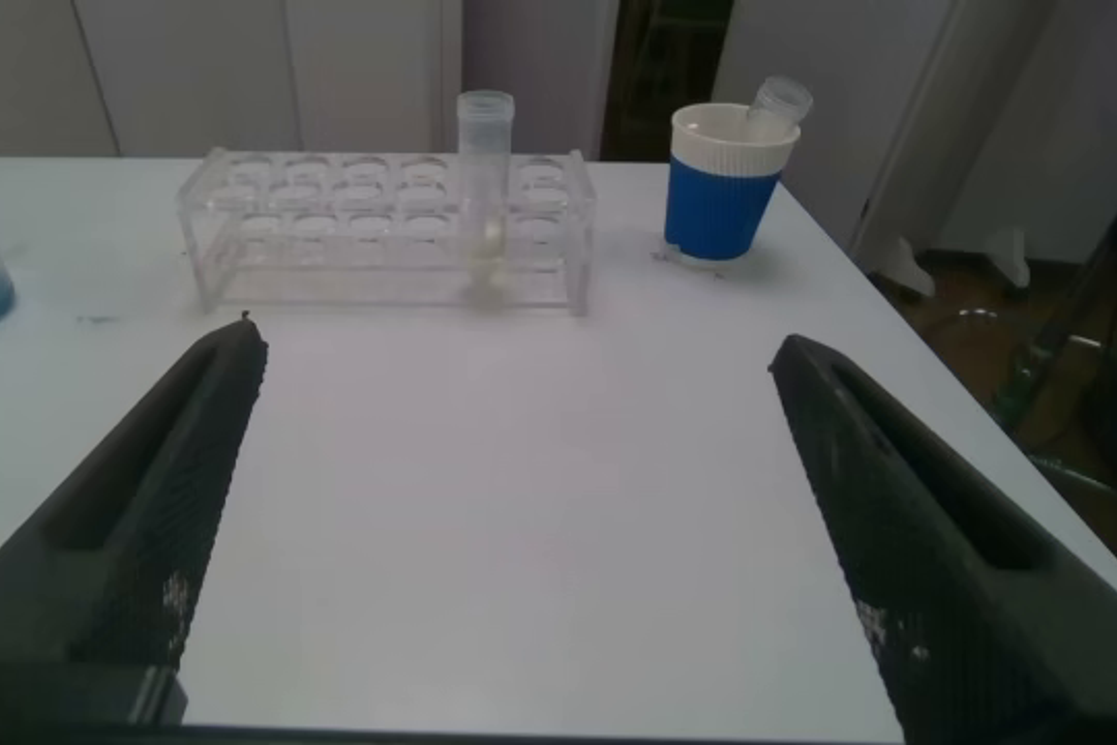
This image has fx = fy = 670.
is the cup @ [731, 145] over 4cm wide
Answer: yes
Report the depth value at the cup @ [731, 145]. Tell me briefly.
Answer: It's about 39.6cm away.
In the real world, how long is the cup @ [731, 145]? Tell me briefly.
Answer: About 10.6cm, I think.
